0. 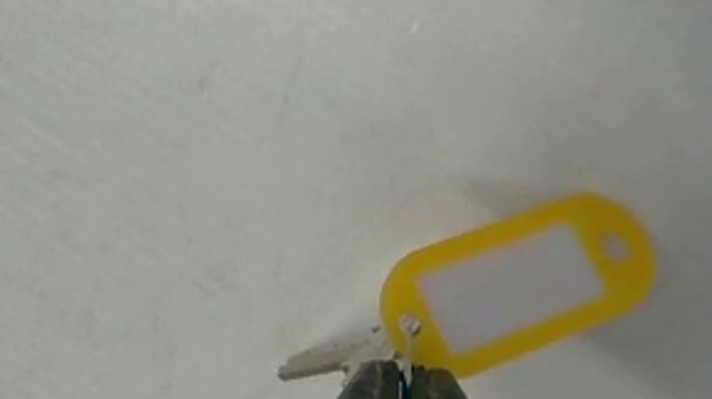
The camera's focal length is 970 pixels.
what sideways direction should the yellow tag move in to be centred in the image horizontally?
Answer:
Left.
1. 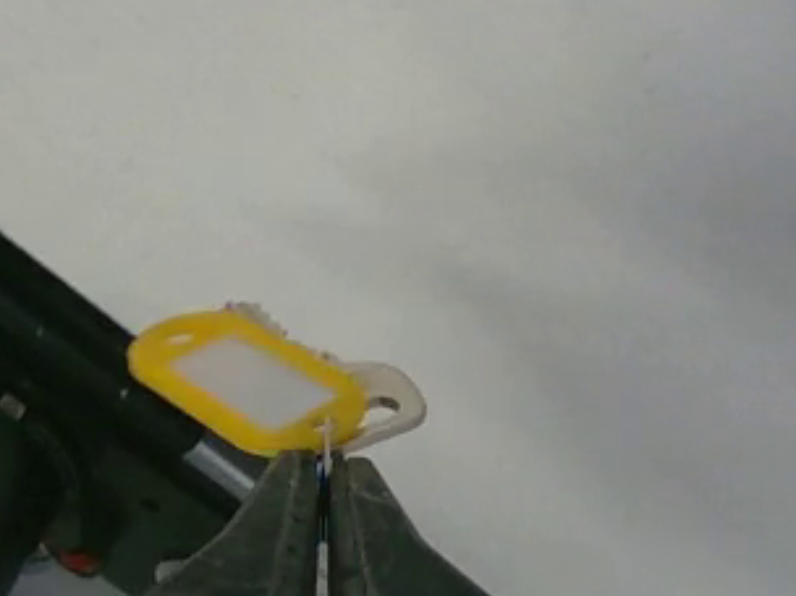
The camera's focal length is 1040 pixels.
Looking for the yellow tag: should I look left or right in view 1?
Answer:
Left.
